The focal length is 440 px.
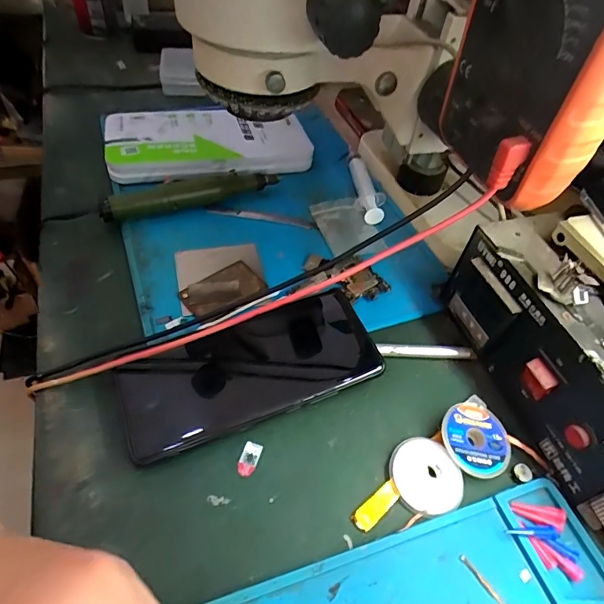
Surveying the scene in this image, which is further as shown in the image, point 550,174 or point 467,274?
point 467,274

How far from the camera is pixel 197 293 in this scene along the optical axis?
336 millimetres

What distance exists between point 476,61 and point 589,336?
6.11 inches

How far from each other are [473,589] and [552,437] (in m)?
0.097

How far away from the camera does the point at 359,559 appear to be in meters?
0.234

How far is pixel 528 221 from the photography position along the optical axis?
0.297 metres

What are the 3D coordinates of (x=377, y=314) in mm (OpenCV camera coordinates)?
(59, 10, 345)

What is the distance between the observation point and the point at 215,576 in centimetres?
22.3

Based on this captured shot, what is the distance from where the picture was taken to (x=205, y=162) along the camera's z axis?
16.26 inches

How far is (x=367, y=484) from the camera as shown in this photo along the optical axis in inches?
10.29

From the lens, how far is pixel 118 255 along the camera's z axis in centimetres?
35.5

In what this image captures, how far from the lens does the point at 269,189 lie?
0.415 meters

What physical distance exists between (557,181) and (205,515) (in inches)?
9.82

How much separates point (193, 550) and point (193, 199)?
0.900 ft

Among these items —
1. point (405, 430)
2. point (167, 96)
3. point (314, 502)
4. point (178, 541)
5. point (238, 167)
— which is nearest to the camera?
point (178, 541)

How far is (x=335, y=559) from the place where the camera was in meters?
0.233

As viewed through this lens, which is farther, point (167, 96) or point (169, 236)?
point (167, 96)

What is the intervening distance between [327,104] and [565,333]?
0.389m

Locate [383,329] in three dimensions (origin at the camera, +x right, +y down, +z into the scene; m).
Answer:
(0.063, 0.021, 0.340)

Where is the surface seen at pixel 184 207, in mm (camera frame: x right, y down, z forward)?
(-104, -84, 389)

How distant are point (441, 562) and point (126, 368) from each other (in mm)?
219

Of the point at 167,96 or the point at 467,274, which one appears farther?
the point at 167,96

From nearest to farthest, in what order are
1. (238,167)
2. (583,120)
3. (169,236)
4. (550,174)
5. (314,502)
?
(583,120) < (550,174) < (314,502) < (169,236) < (238,167)
